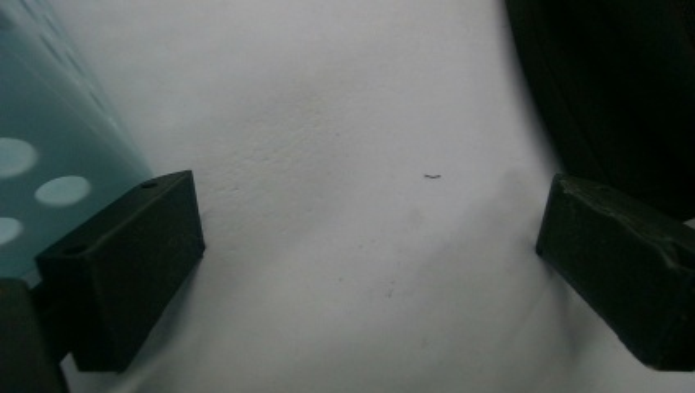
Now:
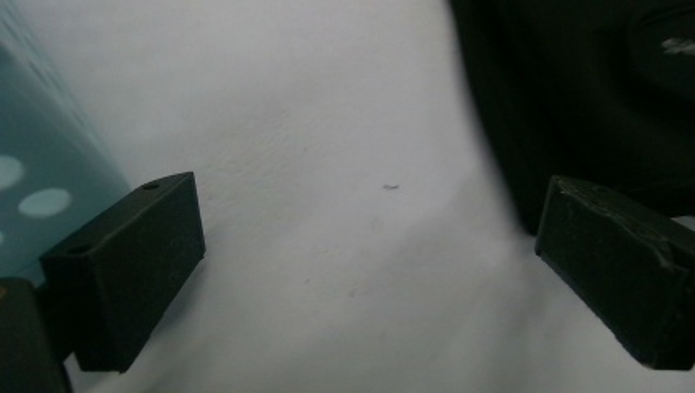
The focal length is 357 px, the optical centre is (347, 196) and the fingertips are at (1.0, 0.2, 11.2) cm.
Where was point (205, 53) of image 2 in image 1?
[231, 34]
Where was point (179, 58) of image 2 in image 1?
[204, 40]
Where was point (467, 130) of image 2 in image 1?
[518, 112]
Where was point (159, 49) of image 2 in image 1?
[184, 31]
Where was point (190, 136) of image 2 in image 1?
[216, 122]
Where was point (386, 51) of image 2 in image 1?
[425, 27]
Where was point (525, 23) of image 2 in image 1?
out of view
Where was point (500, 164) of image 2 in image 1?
[556, 150]
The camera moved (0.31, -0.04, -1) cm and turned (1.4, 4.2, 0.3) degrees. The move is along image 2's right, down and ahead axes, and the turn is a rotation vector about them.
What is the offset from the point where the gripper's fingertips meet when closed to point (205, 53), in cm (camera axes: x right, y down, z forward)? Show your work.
In image 1: (231, 34)
Lens distortion: small
Corrected for the turn = (231, 34) rotated by (-1.4, -4.2, -0.3) degrees = (202, 41)
Parallax in y = 41 - 53 = -12 px
Pixels from centre = 41 - 196 = -155 px
Depth = (focal length * move down - pixels from centre * move ahead) / parallax = (357 * (-0.04) - (-155) * (-1)) / (-12) = (-14.28 - 155) / (-12) = -169.28 / (-12) = 14.1 cm
Right of the camera = (x - centre x) * depth / focal length = (205 - 347) * 14.1 / 357 = -5.6 cm
Down from the camera = (y - centre y) * depth / focal length = (53 - 196) * 14.1 / 357 = -5.6 cm
Offset = (right, down, depth) - fingertips = (-5.6, -5.6, 14.1) - (1.0, 0.2, 11.2) = (-6.6, -5.8, 2.9) cm
Between the fingers? no
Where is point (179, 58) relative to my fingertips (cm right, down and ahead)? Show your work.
In image 1: (204, 40)
Lens distortion: small
Corrected for the turn = (204, 40) rotated by (-1.4, -4.2, -0.3) degrees = (174, 46)
Parallax in y = 46 - 58 = -12 px
Pixels from centre = 46 - 196 = -150 px
Depth = (focal length * move down - pixels from centre * move ahead) / parallax = (357 * (-0.04) - (-150) * (-1)) / (-12) = (-14.28 - 150) / (-12) = -164.28 / (-12) = 13.7 cm
Right of the camera = (x - centre x) * depth / focal length = (179 - 347) * 13.7 / 357 = -6.4 cm
Down from the camera = (y - centre y) * depth / focal length = (58 - 196) * 13.7 / 357 = -5.3 cm
Offset = (right, down, depth) - fingertips = (-6.4, -5.3, 13.7) - (1.0, 0.2, 11.2) = (-7.4, -5.5, 2.5) cm
Between the fingers? no
